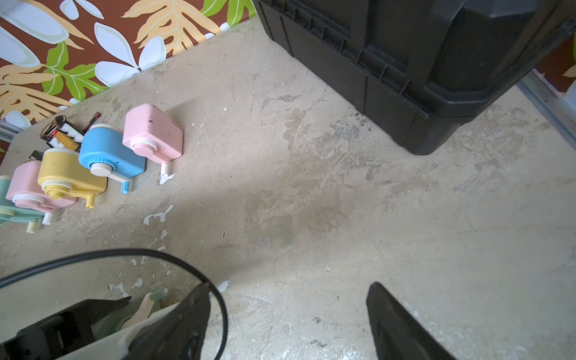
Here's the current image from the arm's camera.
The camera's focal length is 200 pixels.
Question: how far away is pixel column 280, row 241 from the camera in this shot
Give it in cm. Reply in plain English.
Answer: I'd estimate 27.3 cm.

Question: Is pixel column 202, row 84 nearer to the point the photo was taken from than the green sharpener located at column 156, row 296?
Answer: no

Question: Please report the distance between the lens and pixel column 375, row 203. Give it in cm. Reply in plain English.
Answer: Looks like 25.7 cm.

